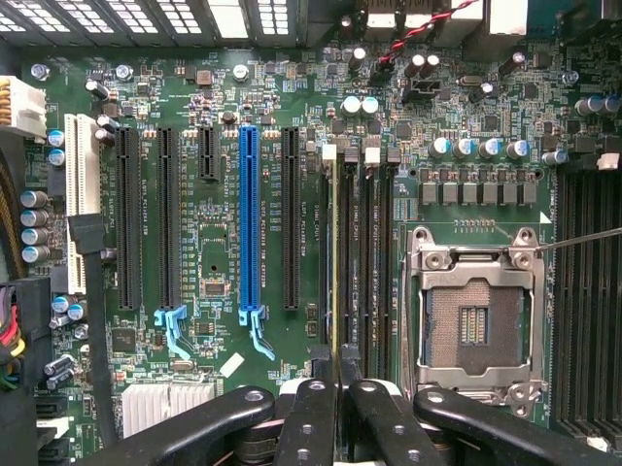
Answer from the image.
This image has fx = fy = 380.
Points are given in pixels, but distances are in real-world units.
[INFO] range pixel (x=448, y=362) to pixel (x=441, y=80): 15 cm
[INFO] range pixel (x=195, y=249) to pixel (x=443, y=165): 14 cm
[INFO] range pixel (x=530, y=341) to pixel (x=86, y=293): 23 cm
